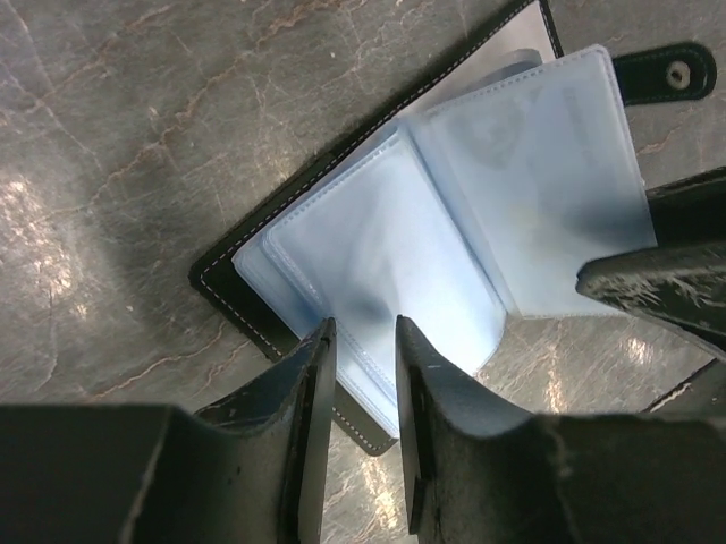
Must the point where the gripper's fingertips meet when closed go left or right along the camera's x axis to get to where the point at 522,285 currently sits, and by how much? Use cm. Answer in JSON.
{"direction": "right", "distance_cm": 5.9}

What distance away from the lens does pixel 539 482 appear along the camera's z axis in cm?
3.4

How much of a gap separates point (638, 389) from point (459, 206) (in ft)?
0.650

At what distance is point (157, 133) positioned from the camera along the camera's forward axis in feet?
0.391

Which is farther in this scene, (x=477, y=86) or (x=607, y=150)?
(x=477, y=86)

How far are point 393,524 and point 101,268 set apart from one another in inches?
6.43

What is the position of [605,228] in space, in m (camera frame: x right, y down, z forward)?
(0.071, -0.013, 0.133)

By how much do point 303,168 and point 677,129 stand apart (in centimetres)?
19.9

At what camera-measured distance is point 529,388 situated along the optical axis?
0.722ft

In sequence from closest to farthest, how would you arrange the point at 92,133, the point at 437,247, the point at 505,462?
the point at 505,462 < the point at 92,133 < the point at 437,247

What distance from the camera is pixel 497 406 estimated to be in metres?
0.077

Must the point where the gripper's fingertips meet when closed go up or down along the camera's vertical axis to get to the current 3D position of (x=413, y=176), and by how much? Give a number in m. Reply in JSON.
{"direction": "up", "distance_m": 0.052}

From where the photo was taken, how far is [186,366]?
0.456 ft

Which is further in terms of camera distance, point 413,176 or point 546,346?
point 546,346

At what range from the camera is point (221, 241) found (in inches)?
5.27

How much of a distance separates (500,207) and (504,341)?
3.05 inches

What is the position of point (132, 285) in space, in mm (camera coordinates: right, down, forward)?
(-68, 3, 126)

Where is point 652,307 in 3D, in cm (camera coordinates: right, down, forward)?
(8.0, 1.0, 12.5)

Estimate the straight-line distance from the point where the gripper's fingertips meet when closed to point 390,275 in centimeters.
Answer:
2.1

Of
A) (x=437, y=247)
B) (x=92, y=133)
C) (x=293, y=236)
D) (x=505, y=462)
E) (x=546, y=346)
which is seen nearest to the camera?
(x=505, y=462)

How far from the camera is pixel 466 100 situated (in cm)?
13.4

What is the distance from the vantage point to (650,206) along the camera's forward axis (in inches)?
5.05

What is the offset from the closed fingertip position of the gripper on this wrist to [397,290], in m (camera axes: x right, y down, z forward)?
(0.012, -0.014, 0.007)

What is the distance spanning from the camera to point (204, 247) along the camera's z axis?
132 mm

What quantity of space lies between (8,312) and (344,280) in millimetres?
91

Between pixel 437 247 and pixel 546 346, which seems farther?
pixel 546 346

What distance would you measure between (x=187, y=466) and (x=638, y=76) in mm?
182
